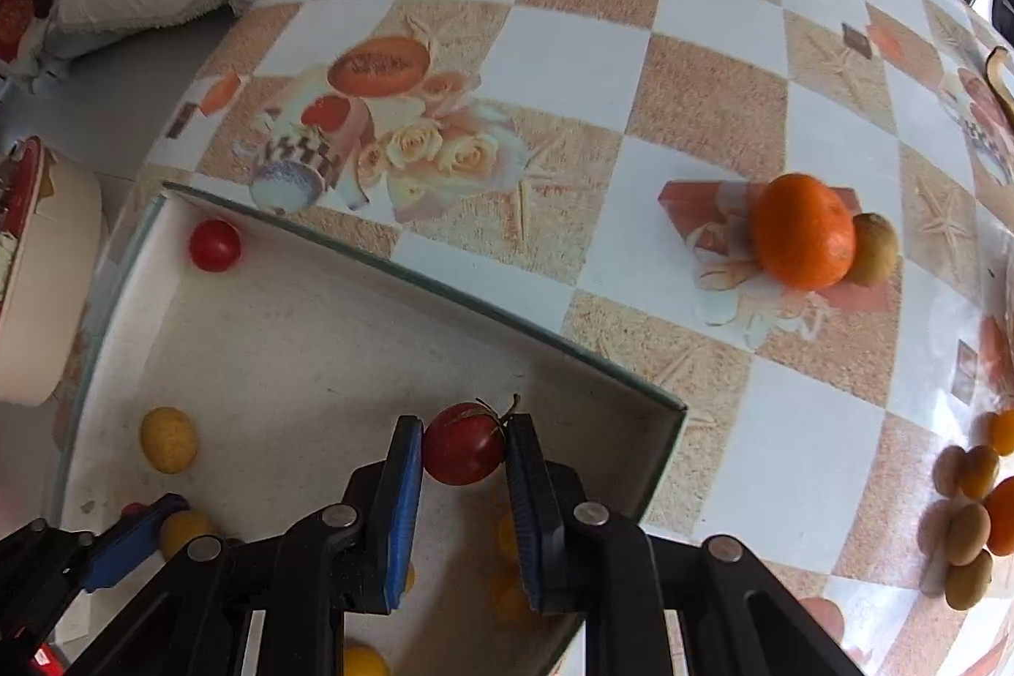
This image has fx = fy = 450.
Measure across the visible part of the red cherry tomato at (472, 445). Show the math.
Physical size ~ 2.3 cm
Edge pixels: (466, 403), (478, 482)
Apparent size = sqrt((478 - 466)**2 + (482 - 403)**2) = 80 px
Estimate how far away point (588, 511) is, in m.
0.076
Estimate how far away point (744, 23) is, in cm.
14.8
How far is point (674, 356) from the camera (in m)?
0.131
